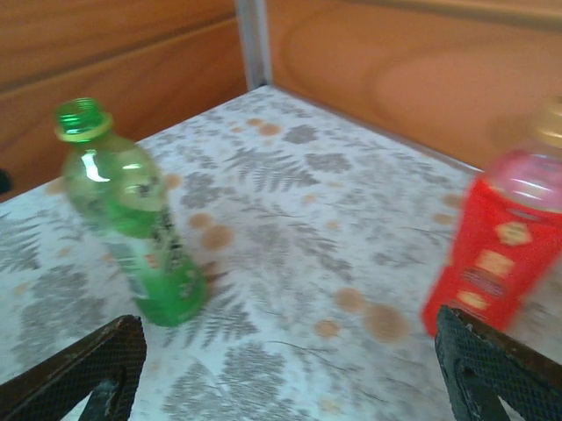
Could a parallel gripper set to 1in close around the green bottle at (133, 220)?

No

What is the distance between the camera and the red bottle at (505, 246)?

Approx. 8.3in

How far back from the lens is the green bottle at (133, 220)?

Approx. 9.4in

